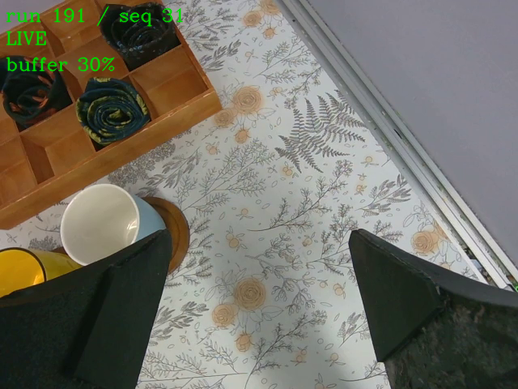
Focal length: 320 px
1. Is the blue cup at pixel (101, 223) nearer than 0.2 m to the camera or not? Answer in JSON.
{"value": false}
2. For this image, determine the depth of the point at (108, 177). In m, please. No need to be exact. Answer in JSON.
{"value_m": 0.44}
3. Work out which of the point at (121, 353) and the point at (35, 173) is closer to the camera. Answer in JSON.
{"value": "point at (121, 353)"}
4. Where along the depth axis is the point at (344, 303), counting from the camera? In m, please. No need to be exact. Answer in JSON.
{"value_m": 0.37}
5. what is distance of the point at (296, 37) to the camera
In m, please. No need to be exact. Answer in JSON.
{"value_m": 0.47}
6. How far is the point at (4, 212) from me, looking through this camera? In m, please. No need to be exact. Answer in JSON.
{"value_m": 0.40}
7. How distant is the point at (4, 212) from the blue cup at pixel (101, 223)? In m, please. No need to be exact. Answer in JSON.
{"value_m": 0.15}
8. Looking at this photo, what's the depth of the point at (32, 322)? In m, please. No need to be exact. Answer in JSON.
{"value_m": 0.06}
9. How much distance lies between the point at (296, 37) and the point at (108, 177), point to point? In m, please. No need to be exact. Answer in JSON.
{"value_m": 0.34}
